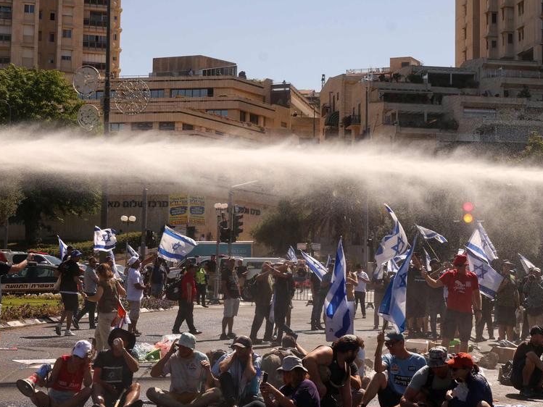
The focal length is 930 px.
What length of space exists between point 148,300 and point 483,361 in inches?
635

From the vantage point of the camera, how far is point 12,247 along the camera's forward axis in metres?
59.1

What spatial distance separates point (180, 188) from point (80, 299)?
33.6 meters

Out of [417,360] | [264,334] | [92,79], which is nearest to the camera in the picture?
[417,360]

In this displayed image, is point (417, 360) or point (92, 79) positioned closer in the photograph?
point (417, 360)

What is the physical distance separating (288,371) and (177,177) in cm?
3770

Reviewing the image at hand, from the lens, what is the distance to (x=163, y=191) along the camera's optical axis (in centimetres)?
6172

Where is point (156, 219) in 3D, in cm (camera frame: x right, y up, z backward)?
(-757, -108, -6200)

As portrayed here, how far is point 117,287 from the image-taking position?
1481 cm

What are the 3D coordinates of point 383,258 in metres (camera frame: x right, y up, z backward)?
(2.46, -1.20, -20.30)

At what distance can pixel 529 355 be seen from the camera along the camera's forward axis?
11.7 meters

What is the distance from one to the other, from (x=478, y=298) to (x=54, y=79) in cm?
5211

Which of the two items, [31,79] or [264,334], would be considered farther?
[31,79]

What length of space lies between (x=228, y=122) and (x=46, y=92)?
19.6 metres

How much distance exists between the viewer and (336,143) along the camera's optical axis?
78687mm

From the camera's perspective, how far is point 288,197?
60.8m

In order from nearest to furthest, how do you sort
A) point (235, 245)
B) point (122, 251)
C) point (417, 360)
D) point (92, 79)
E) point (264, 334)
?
point (417, 360)
point (264, 334)
point (92, 79)
point (235, 245)
point (122, 251)

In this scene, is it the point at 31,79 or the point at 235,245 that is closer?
the point at 235,245

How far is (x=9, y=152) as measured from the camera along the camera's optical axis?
62.2 feet

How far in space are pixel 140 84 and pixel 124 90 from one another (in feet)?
2.25

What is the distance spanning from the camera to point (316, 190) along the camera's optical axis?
58.3m

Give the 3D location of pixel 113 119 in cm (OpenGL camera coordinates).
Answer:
(-1203, 643, -7174)

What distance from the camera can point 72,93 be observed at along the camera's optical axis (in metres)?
65.8
